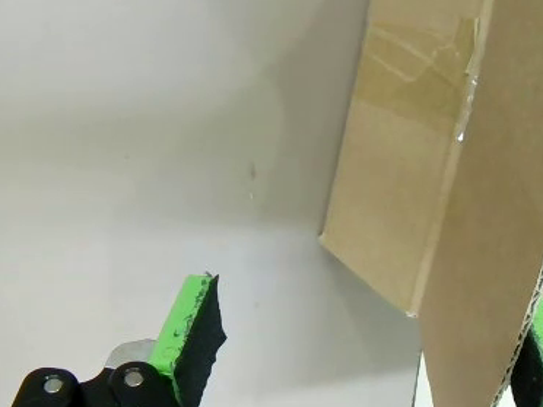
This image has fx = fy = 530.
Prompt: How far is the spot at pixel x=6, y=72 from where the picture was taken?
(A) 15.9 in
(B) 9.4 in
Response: B

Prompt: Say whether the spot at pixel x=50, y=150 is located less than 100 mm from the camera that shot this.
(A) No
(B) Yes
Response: A

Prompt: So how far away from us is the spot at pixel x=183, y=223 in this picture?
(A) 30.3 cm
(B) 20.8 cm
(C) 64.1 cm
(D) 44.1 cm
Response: A

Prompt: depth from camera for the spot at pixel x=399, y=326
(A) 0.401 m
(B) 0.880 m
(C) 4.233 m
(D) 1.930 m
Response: A

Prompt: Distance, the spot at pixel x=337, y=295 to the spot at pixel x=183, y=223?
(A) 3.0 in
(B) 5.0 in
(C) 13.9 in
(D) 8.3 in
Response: B

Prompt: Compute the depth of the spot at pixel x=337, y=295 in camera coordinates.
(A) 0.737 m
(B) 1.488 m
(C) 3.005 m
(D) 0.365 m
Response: D

